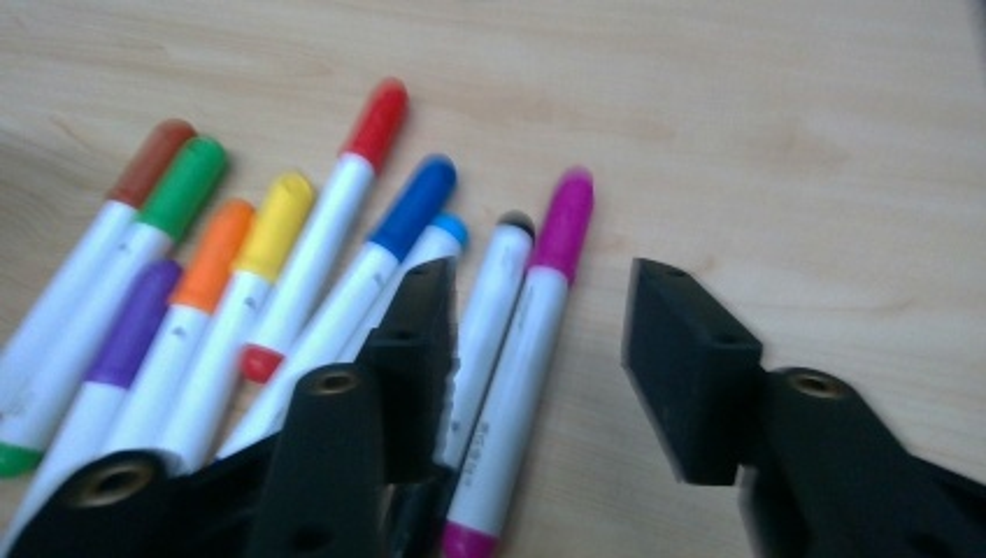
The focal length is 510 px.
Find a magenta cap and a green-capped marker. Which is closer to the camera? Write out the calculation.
Magenta cap: at (570, 210), depth ≈ 17.9 cm
Green-capped marker: at (189, 180), depth ≈ 20.0 cm
Depths: 17.9 < 20.0
Answer: magenta cap
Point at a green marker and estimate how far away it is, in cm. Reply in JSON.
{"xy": [31, 415], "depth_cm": 15.7}
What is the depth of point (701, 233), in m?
0.19
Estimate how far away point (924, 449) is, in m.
0.15
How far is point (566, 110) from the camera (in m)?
0.22
